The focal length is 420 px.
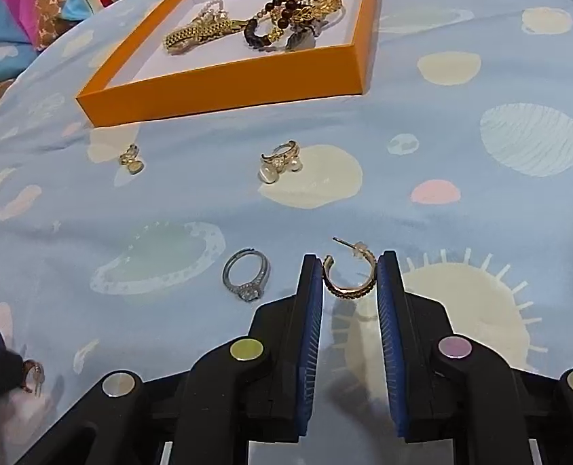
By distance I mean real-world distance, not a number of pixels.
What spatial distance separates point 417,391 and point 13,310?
0.773 feet

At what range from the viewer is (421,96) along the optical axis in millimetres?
202

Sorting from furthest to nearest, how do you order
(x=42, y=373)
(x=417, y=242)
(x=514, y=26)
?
1. (x=514, y=26)
2. (x=42, y=373)
3. (x=417, y=242)

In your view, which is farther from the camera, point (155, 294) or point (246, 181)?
point (246, 181)

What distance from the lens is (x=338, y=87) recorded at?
0.217 m

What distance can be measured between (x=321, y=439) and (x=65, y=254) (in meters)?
0.176

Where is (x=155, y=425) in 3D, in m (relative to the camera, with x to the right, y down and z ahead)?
(-0.027, 0.039, 0.075)

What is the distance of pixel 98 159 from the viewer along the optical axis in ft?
0.882

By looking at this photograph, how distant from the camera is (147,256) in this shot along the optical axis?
0.653 feet

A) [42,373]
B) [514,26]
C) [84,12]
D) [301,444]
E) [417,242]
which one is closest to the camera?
[301,444]

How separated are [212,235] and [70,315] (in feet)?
0.293

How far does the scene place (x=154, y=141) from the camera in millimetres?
255

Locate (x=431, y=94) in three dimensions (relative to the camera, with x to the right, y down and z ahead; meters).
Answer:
(0.075, -0.071, 0.200)

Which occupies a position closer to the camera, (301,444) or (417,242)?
(301,444)

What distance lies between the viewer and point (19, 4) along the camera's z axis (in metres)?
0.579

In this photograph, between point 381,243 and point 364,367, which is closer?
point 364,367

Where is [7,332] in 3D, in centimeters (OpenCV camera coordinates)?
(-16.5, 6.5, 20.3)

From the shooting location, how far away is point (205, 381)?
0.251ft

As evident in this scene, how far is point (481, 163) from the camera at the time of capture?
0.166 metres

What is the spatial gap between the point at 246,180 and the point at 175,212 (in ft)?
0.132

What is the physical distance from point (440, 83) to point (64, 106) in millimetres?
333

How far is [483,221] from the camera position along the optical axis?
0.493ft

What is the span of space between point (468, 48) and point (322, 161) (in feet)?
0.384
